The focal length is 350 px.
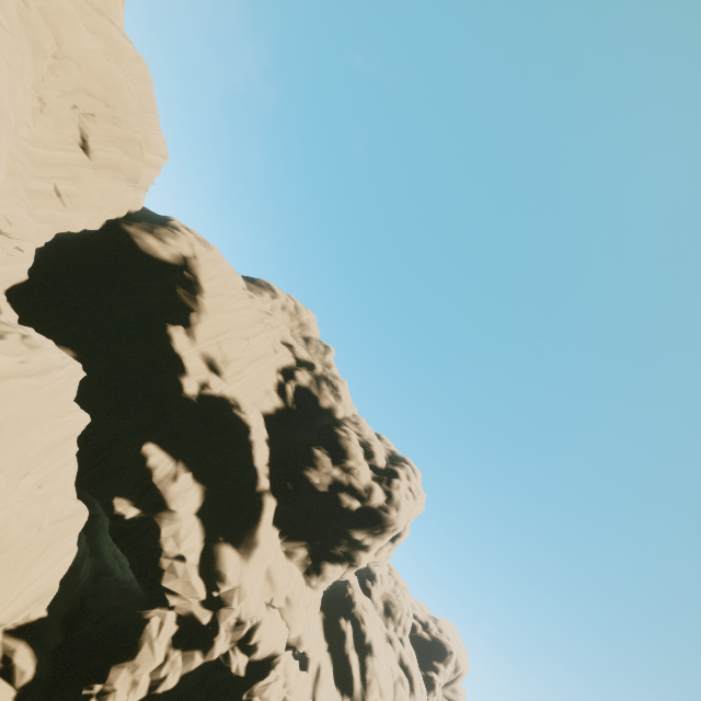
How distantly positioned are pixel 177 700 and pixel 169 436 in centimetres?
1383

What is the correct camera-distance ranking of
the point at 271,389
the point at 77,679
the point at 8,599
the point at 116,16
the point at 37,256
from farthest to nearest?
1. the point at 271,389
2. the point at 37,256
3. the point at 116,16
4. the point at 77,679
5. the point at 8,599

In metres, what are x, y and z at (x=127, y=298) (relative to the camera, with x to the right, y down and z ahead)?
(-16.11, -3.76, 25.33)

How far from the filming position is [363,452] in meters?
33.6

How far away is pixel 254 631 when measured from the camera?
20.4 meters

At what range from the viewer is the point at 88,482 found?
20.3 metres

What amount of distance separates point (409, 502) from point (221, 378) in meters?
22.0

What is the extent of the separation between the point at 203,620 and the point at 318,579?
11.0 metres

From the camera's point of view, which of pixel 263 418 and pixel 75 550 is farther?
pixel 263 418

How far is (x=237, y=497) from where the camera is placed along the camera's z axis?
25.0 metres

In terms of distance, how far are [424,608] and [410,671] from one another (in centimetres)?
2745

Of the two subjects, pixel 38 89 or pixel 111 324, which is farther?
pixel 111 324

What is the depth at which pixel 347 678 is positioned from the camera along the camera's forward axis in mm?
38594

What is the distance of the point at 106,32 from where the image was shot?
57.2ft

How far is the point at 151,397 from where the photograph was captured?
79.6 feet

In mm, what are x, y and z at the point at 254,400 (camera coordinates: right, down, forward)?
(-8519, 4430, 31156)

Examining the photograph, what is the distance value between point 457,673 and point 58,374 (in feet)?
287

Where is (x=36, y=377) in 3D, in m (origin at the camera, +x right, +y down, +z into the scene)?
(-10.45, 0.89, 11.67)

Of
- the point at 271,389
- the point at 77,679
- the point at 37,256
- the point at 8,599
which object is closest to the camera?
the point at 8,599

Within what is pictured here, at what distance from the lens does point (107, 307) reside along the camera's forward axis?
79.8 feet

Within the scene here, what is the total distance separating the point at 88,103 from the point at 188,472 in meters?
22.0

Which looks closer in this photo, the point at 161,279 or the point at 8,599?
the point at 8,599

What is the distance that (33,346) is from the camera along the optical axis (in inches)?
480
